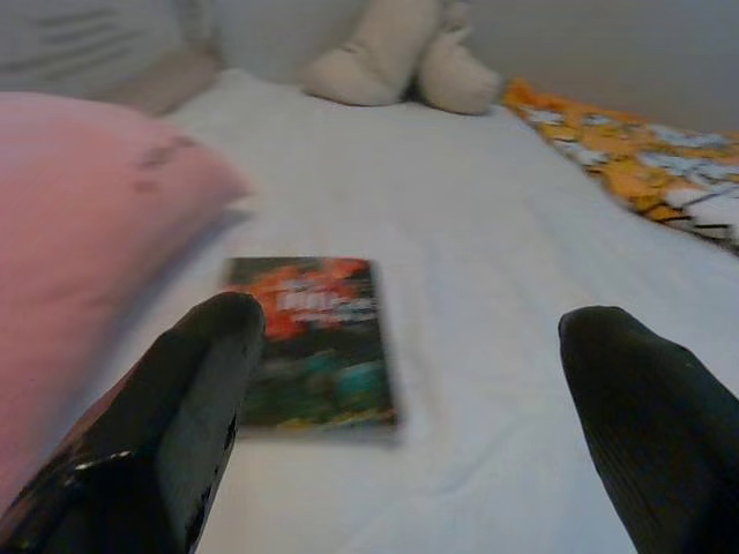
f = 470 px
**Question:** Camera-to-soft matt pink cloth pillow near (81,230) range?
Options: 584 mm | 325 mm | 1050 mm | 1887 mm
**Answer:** 325 mm

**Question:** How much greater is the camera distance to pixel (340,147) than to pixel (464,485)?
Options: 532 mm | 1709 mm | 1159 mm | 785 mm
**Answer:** 532 mm

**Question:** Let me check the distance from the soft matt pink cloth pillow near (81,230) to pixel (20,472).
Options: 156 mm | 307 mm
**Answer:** 156 mm

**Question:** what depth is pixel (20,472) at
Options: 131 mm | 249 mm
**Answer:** 249 mm

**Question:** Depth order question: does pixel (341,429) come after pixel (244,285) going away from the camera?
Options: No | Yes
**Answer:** No

